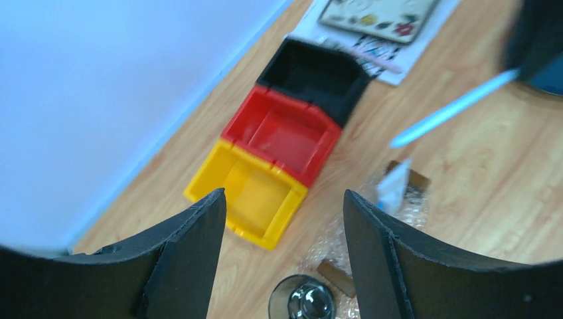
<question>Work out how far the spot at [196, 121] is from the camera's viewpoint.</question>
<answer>65.7 centimetres.</answer>
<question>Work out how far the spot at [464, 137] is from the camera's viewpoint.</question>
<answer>47.2 centimetres.</answer>
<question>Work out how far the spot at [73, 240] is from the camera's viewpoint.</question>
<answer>64.6 centimetres.</answer>
